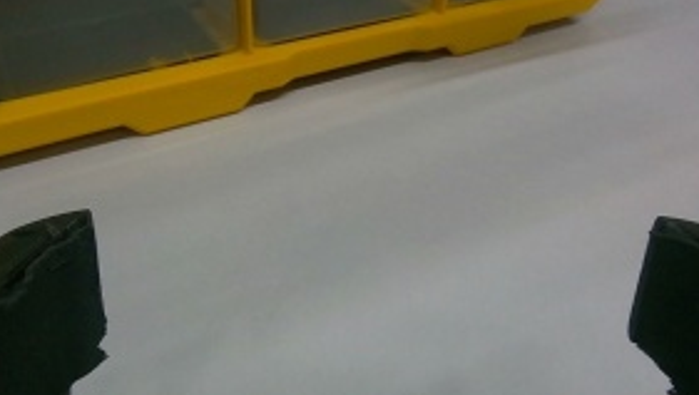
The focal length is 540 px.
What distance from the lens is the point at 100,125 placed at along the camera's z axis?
0.763ft

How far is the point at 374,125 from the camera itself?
0.268 m

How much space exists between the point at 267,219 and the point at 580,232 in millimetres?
125

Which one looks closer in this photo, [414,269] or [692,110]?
[414,269]

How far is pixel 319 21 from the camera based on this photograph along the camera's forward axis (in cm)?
28.1

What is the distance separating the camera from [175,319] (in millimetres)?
172

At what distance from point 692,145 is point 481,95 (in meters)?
0.104

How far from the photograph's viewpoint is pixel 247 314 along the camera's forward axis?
0.578ft

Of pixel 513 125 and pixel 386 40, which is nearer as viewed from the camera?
pixel 513 125

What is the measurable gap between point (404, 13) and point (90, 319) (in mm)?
266

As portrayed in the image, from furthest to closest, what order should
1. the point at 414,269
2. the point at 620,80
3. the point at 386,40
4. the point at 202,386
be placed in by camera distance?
the point at 620,80, the point at 386,40, the point at 414,269, the point at 202,386

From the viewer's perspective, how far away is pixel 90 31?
22.2 cm

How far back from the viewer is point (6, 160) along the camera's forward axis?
22.6cm

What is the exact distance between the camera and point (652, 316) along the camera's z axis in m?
0.087

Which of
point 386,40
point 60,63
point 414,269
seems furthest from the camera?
point 386,40

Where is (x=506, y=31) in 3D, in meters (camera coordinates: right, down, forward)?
(0.096, -0.103, 0.343)

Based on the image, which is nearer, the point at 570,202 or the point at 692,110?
the point at 570,202

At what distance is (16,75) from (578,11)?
337 millimetres

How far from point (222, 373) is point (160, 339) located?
0.024 meters

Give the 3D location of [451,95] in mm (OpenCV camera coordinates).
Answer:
(54, -55, 296)

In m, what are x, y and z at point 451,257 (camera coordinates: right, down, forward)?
(0.038, 0.022, 0.204)

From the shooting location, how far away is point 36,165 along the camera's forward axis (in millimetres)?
226

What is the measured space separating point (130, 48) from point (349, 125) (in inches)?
4.19
